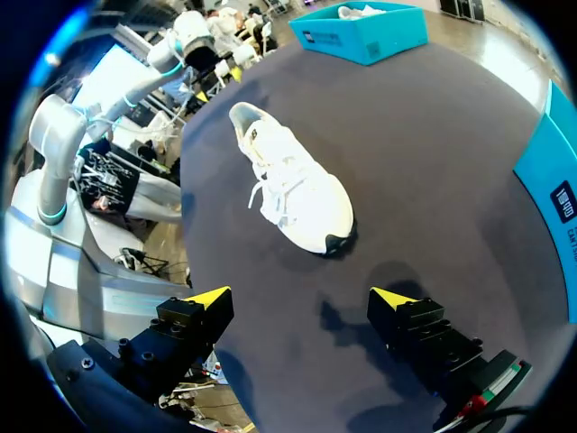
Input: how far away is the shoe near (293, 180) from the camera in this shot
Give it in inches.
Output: 8.8 inches
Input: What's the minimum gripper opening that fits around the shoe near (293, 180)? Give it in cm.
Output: 8.8 centimetres
